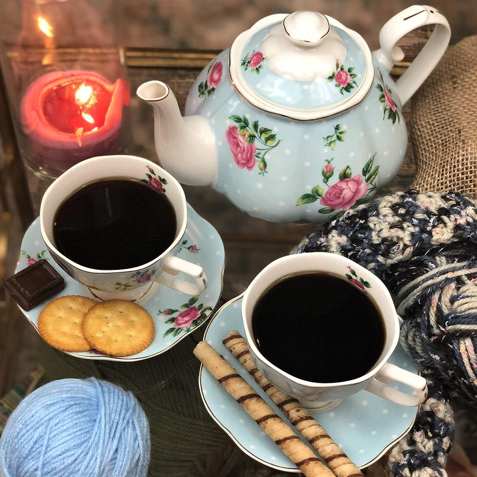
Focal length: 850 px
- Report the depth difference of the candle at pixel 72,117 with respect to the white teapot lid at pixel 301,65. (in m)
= 0.105
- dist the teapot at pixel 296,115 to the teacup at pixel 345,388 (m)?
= 0.178
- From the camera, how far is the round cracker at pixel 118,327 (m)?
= 0.584
